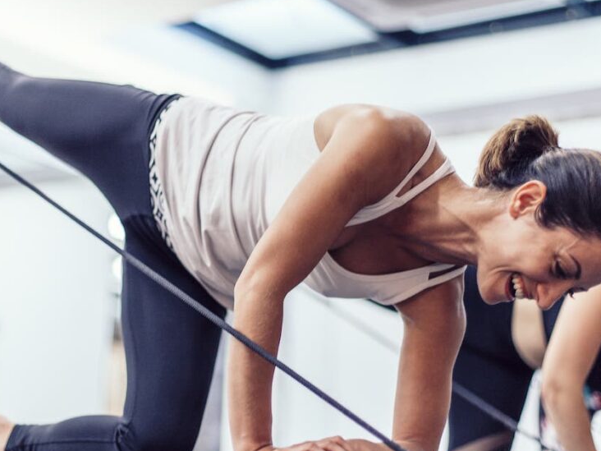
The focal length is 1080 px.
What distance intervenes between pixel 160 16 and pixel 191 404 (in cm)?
237

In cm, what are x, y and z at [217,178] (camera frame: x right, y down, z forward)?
(-11, -6, 147)

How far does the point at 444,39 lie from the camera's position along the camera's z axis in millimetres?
4401

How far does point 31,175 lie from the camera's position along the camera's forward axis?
4018 millimetres

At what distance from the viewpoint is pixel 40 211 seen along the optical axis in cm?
398

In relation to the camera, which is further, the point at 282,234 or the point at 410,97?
the point at 410,97

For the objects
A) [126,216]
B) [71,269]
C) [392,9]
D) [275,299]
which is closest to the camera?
[275,299]

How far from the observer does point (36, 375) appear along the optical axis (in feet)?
12.7

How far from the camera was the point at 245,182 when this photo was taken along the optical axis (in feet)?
4.71

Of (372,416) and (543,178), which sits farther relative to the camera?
(372,416)

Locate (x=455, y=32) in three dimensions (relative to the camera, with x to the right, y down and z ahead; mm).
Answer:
(625, -780, 4370)

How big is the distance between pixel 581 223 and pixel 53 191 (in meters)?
3.07

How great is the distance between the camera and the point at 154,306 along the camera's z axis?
160cm

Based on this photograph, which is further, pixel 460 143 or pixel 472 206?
pixel 460 143

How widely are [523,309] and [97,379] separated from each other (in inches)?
92.2

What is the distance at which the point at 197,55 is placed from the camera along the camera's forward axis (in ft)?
14.7

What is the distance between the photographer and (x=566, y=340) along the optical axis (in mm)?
1896

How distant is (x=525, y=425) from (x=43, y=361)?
1760 mm

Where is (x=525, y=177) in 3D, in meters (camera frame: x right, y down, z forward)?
(0.27, -0.06, 1.32)

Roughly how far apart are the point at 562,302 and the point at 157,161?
0.97 m

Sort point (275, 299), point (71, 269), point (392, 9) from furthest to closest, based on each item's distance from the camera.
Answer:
point (71, 269) > point (392, 9) > point (275, 299)

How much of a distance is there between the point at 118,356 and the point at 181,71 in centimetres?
118

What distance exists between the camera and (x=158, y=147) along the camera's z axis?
59.7 inches
